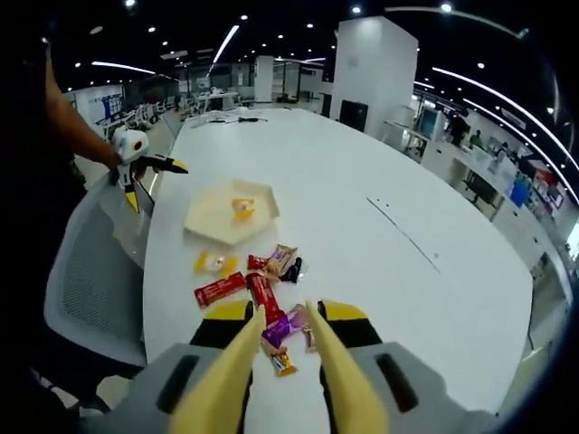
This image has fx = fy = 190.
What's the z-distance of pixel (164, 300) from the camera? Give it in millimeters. 250mm
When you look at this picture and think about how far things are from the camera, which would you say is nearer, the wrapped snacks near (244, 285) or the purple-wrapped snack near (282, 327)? the purple-wrapped snack
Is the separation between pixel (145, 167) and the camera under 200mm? no
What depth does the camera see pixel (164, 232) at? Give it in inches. 14.4in
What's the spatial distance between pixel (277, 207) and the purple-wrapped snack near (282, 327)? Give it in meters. 0.245m
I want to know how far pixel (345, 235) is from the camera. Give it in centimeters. 39.8cm
